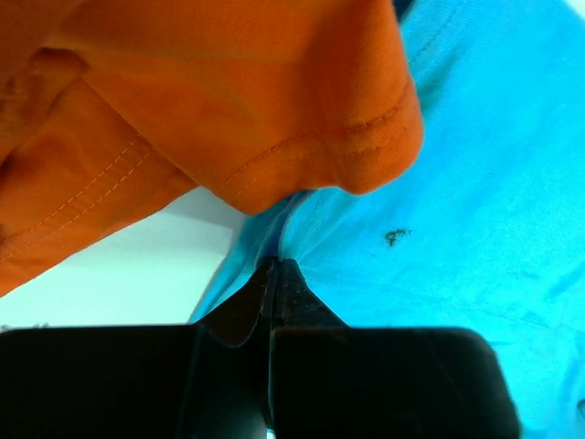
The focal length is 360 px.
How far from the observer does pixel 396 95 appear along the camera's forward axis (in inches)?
3.13

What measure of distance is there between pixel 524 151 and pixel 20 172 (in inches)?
7.22

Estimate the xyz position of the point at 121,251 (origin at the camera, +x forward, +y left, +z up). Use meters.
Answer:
(0.153, 0.075, -0.012)

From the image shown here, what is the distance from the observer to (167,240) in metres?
0.153

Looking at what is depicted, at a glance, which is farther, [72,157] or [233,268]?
[233,268]

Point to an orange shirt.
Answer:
[228,101]

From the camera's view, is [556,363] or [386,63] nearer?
[386,63]

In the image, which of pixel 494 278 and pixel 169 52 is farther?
pixel 494 278

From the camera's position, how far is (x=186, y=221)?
148mm

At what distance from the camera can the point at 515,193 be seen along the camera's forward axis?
0.516 ft

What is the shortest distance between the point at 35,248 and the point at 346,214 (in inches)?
4.74

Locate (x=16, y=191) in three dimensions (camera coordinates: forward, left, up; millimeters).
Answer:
(114, 90, 11)

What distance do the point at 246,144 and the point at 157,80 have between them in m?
0.032

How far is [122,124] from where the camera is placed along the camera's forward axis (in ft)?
0.361

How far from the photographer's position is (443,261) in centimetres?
18.0

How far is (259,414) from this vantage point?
0.269 ft

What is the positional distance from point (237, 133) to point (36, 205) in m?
0.072

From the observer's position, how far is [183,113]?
4.30 inches
